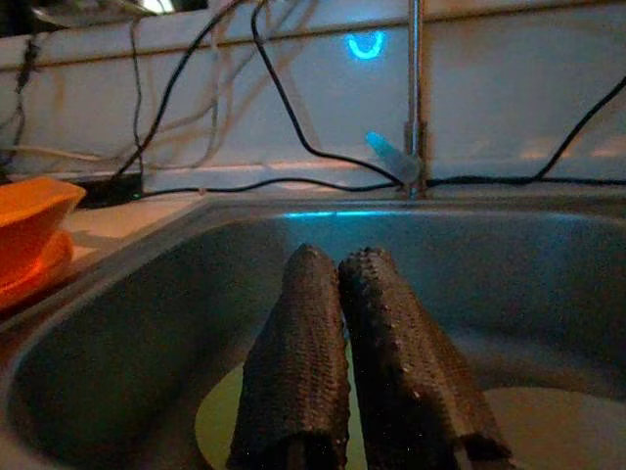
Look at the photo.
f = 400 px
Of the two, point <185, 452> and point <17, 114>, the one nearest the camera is point <185, 452>.
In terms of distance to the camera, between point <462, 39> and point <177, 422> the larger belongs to point <462, 39>.
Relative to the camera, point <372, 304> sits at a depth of 0.08 m.
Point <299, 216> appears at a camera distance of 0.45 m.
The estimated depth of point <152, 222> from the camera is 0.44 m.
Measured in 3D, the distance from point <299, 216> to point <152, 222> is 0.17 m.
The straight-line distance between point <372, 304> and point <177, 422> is 0.34 m.
